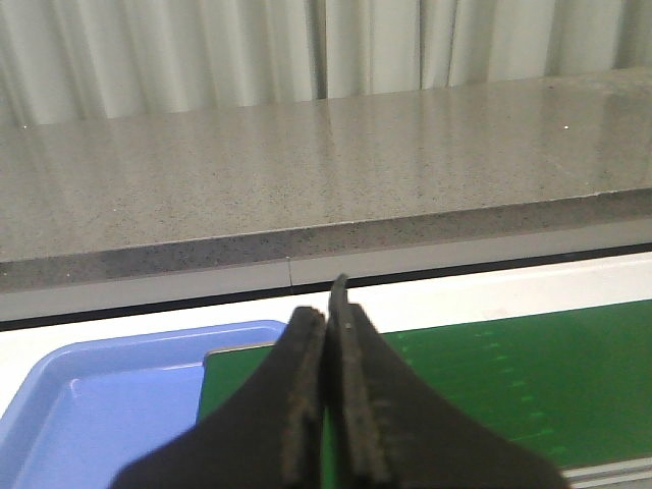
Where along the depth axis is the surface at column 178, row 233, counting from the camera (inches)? The camera is 23.5 in from the surface at column 178, row 233.
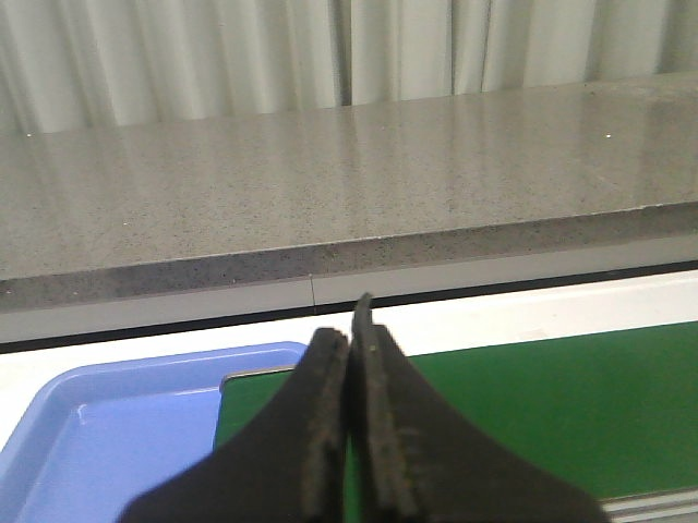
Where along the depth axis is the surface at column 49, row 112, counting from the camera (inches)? The camera is 44.2 in from the surface at column 49, row 112.
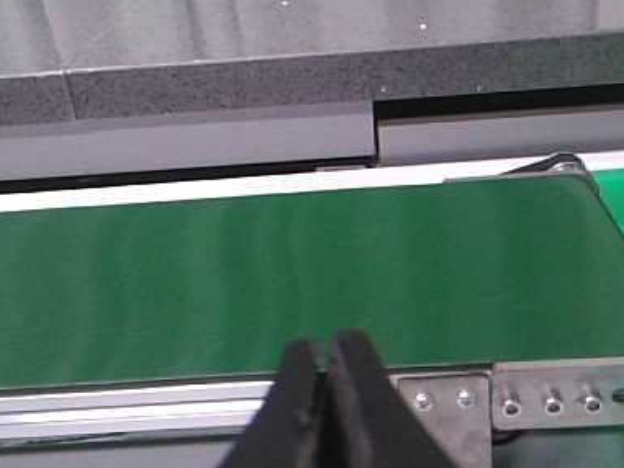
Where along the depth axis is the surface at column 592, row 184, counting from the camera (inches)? The camera is 16.3 in from the surface at column 592, row 184.
